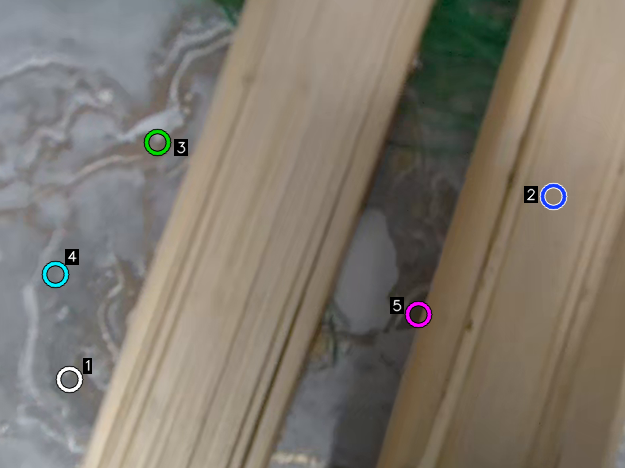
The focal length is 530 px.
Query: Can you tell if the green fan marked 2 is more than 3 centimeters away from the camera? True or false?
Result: true
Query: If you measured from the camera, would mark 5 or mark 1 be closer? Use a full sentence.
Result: Comparing how far mark 5 and mark 1 are from the camera, the nearer is mark 5.
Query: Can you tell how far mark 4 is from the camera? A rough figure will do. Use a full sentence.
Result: From the viewpoint of this photo, mark 4 is 10 centimeters away.
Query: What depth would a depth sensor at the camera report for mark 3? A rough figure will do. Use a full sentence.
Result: The distance from the camera to mark 3 comes out to 9 centimeters.
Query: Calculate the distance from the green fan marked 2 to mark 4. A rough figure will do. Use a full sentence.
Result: Mark 4 lies at a distance from the green fan marked 2 of about 8 centimeters.
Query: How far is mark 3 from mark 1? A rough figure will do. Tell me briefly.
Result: Straight-line distance, mark 3 to mark 1: 4 centimeters.
